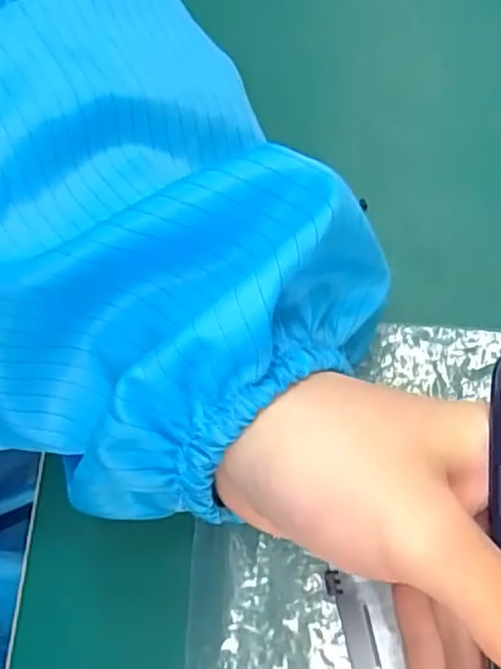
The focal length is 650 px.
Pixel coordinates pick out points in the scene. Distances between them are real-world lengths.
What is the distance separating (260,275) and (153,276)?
42 mm

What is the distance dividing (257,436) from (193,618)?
11.0 cm

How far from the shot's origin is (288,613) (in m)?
0.221

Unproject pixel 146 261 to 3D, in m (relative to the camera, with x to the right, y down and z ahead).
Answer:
(-0.025, -0.018, 0.175)

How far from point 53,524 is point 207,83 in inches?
6.49

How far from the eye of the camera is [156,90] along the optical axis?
0.221 meters

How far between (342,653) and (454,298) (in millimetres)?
135

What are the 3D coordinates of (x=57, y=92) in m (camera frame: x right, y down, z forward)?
(-0.052, -0.068, 0.203)

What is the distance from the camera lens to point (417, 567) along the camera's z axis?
0.442 feet

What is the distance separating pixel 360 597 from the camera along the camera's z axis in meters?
0.216

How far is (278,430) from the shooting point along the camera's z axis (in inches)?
6.05

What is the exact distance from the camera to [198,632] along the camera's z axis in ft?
0.754

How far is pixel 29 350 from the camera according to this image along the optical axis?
0.189 metres

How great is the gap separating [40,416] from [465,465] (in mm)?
121

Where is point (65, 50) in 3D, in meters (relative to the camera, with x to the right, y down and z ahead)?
(-0.052, -0.082, 0.210)

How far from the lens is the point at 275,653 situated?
0.715ft

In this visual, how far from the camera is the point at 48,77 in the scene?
8.02 inches
